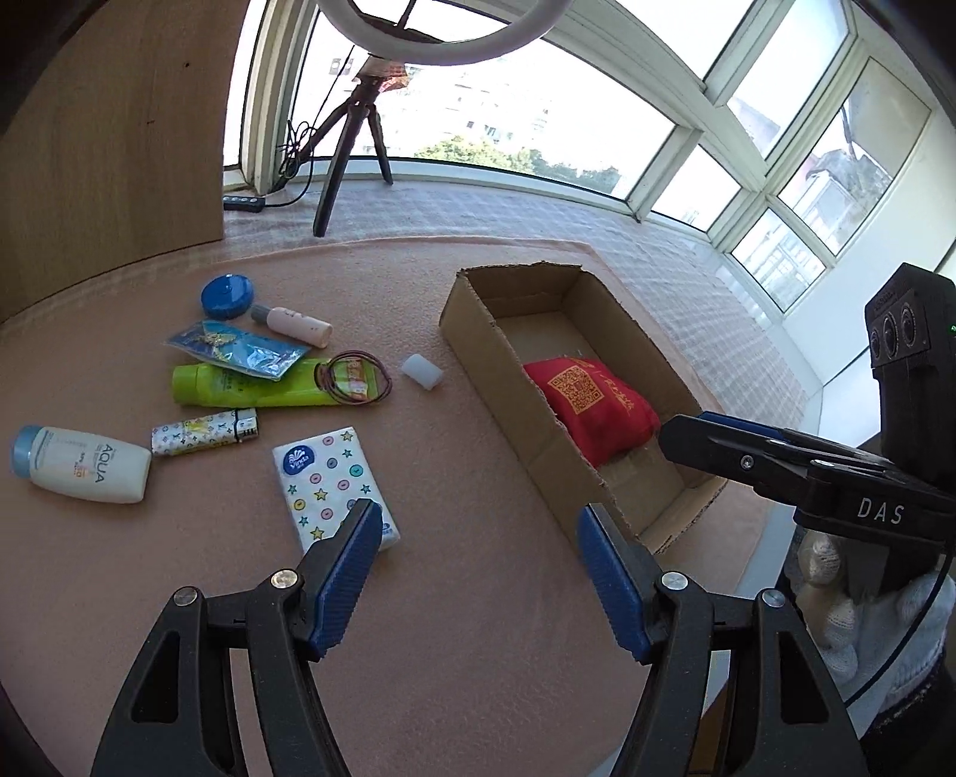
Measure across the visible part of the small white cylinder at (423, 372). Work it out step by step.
Physical size: about 3.3 cm
Edge pixels: (406, 359), (439, 384)
Size in pixels = sqrt((439 - 406)^2 + (384 - 359)^2) = 41 px
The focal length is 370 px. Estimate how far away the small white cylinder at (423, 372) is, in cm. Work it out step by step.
Distance from the camera = focal length * physical size / size in pixels = 370 * 3.3 / 41 = 29.8 cm
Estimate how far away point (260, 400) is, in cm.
21.9
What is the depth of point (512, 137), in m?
0.56
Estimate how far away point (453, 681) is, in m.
0.18
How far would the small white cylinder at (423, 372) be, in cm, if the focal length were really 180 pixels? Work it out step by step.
Distance from the camera = focal length * physical size / size in pixels = 180 * 3.3 / 41 = 14.5 cm
